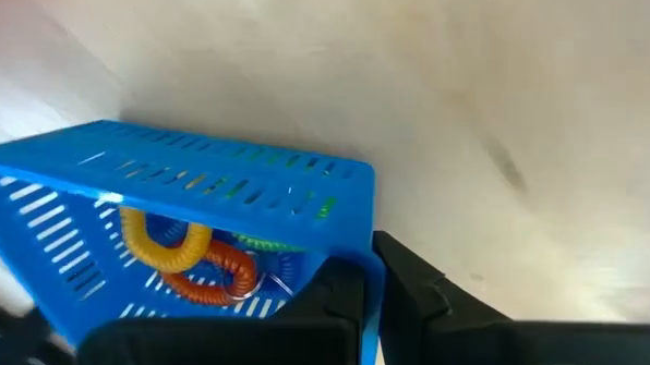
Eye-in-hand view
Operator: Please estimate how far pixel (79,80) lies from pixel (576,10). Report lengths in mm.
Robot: 184 millimeters
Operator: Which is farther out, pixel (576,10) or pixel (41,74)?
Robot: pixel (41,74)
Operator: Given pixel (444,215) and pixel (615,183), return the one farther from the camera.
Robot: pixel (444,215)
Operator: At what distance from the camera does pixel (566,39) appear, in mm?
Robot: 90 millimeters
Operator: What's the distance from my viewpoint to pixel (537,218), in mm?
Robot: 121 millimeters
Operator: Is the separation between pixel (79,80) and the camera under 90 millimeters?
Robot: no
